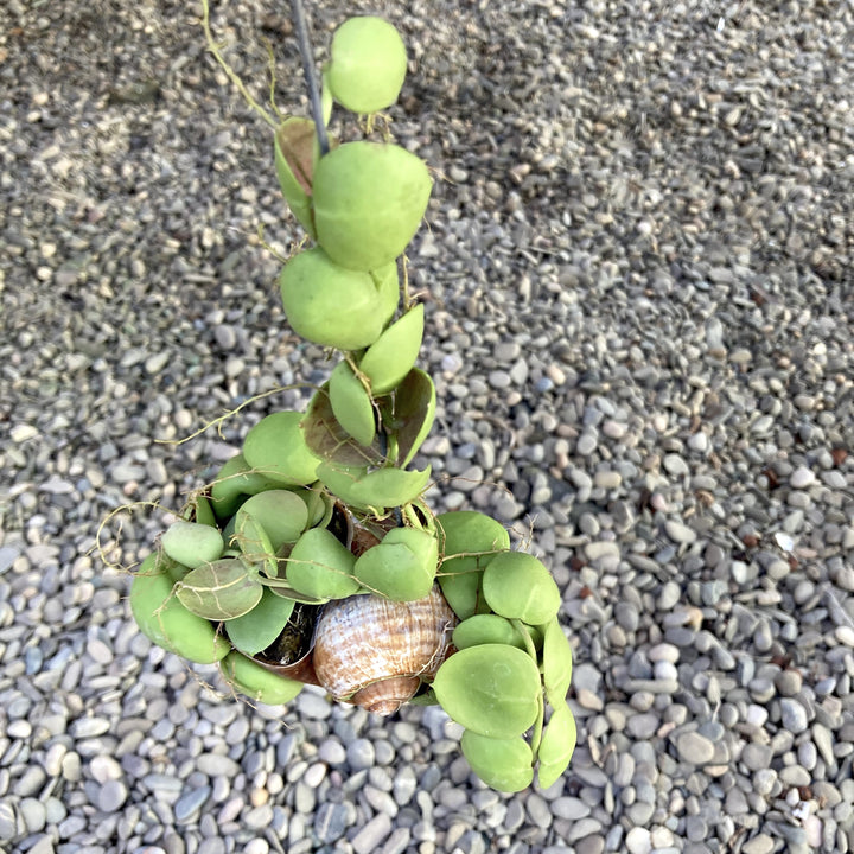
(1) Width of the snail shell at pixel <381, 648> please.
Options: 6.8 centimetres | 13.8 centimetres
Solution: 6.8 centimetres
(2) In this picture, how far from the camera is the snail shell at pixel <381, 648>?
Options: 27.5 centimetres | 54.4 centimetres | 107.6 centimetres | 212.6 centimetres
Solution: 54.4 centimetres
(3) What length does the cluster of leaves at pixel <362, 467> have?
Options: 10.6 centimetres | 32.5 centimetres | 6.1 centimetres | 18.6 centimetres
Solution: 32.5 centimetres
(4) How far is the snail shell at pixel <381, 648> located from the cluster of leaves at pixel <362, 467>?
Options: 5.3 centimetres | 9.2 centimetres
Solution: 9.2 centimetres
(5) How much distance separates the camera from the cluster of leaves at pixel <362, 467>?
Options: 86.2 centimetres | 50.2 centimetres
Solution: 50.2 centimetres
